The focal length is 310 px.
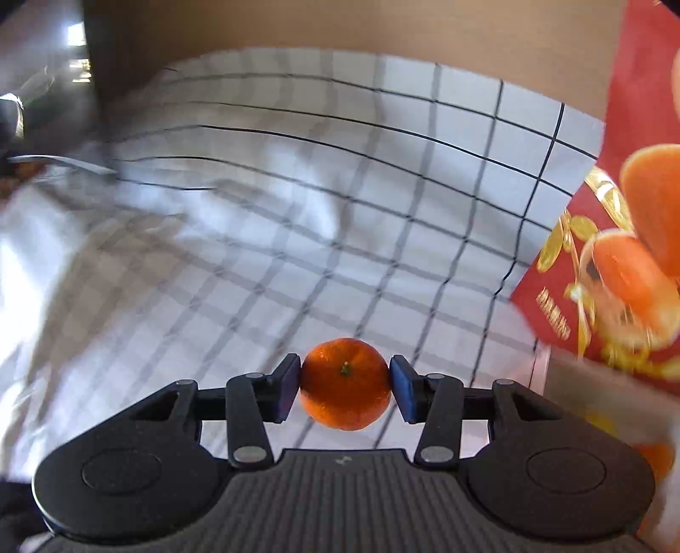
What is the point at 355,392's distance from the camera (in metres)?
0.115

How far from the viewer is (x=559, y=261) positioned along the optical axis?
18.4cm

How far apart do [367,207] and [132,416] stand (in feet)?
0.708

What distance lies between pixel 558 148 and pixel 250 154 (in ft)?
0.852

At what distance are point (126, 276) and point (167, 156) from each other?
0.507 feet

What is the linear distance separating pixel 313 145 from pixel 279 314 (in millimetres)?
142

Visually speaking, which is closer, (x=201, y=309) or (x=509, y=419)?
(x=509, y=419)

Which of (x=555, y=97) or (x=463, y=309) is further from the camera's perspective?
(x=463, y=309)

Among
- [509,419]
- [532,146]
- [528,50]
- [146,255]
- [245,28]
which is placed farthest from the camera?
[146,255]

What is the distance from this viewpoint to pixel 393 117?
23.7 centimetres

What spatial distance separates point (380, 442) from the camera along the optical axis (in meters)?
0.195

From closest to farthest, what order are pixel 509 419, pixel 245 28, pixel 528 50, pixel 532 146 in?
pixel 509 419 < pixel 528 50 < pixel 532 146 < pixel 245 28

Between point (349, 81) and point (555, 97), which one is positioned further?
point (349, 81)

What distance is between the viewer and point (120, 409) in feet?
0.667

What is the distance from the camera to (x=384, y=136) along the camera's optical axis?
0.248 meters

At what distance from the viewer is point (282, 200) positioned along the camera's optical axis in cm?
26.5

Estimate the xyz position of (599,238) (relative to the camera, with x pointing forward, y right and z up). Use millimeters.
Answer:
(145, 156, 28)

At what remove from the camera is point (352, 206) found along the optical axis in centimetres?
24.3

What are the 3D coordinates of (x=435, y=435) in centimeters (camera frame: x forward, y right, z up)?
(6.3, 2.1, -3.3)

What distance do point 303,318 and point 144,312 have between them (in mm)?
158

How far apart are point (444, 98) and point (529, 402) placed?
21.8cm

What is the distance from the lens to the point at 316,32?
0.665 feet

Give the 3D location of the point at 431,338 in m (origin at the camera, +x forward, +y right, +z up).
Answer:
(0.238, 0.069, -0.042)
